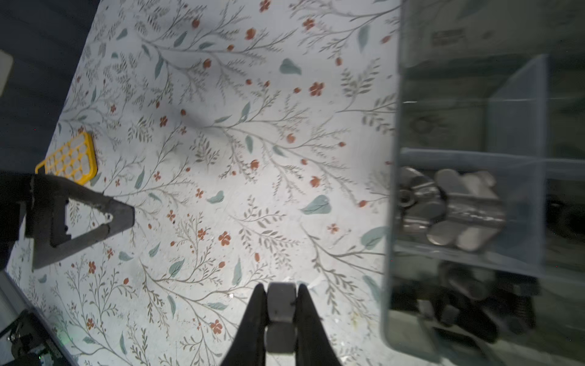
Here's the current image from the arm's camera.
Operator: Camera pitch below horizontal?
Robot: 72°
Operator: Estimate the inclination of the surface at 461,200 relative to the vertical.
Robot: 76°
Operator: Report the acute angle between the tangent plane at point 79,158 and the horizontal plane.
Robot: 4°
